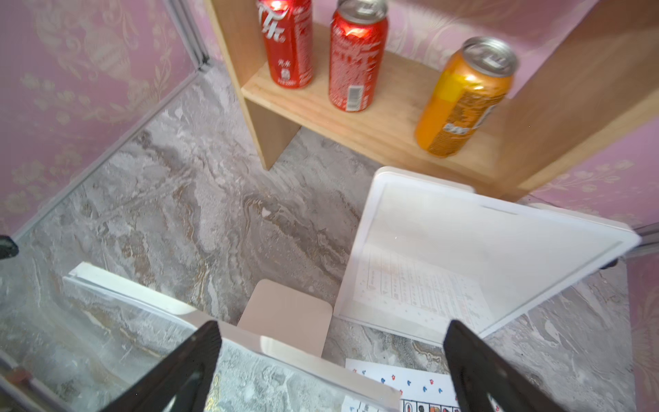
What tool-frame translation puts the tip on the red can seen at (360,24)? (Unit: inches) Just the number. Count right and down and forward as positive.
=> 1, -5, 9
